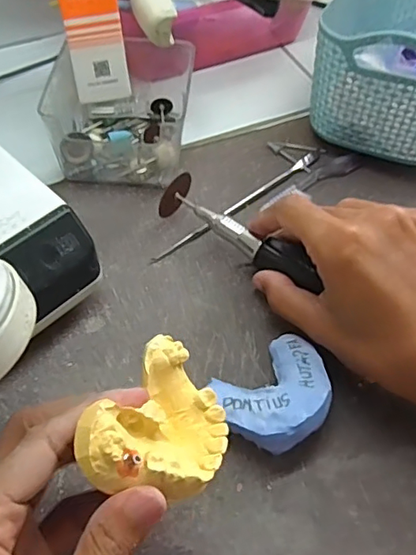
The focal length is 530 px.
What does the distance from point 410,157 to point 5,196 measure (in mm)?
273

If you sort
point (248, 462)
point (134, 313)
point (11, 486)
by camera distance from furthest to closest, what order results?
point (134, 313) → point (248, 462) → point (11, 486)

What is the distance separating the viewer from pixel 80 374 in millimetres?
297

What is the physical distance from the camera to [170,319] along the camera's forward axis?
0.323 meters

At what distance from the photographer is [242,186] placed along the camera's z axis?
0.388 metres

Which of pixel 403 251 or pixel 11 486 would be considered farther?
pixel 403 251

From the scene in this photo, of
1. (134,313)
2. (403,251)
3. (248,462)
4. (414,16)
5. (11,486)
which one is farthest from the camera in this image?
(414,16)

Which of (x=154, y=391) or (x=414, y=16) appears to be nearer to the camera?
(x=154, y=391)

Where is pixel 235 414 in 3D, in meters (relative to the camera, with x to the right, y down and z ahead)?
(0.013, 0.069, 0.266)

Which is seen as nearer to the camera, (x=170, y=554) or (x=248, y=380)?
(x=170, y=554)

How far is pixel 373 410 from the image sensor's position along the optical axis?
299 mm

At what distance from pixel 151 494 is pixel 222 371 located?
0.120 metres

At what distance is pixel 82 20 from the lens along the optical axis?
1.163 feet

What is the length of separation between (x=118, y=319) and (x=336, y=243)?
0.451 ft

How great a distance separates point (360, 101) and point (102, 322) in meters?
0.225

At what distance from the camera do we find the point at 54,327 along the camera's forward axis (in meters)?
0.313

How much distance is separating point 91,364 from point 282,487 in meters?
0.123

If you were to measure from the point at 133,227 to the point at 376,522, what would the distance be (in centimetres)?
22.5

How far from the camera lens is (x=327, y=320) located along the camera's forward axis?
276mm

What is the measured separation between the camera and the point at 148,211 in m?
0.370

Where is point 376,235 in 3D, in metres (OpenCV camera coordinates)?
(0.077, -0.019, 0.253)

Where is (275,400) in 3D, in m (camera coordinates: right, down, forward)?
(0.033, 0.062, 0.267)

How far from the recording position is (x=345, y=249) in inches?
10.00
